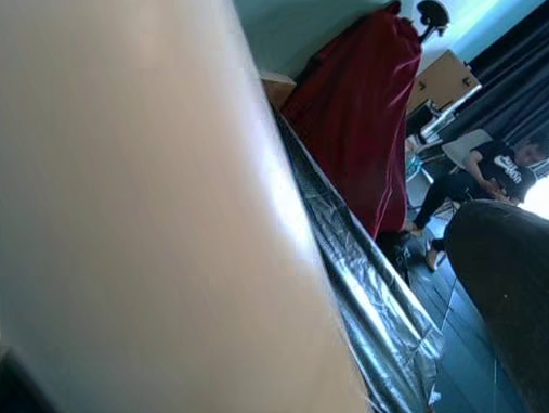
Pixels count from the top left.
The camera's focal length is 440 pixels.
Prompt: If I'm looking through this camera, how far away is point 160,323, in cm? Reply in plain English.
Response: The camera is separated from point 160,323 by 5.7 centimetres.

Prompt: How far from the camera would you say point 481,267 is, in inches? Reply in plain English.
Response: Seen from the camera, point 481,267 lies at a depth of 3.3 inches.

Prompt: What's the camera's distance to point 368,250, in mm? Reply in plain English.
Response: From the viewpoint of this photo, point 368,250 is 857 millimetres away.

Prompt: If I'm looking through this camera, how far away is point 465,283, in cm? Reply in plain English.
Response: The estimated depth of point 465,283 from the camera is 9.0 centimetres.

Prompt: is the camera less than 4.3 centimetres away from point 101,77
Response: no

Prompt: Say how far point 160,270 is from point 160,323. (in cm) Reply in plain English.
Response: The distance separating point 160,270 and point 160,323 is roughly 0.7 centimetres.

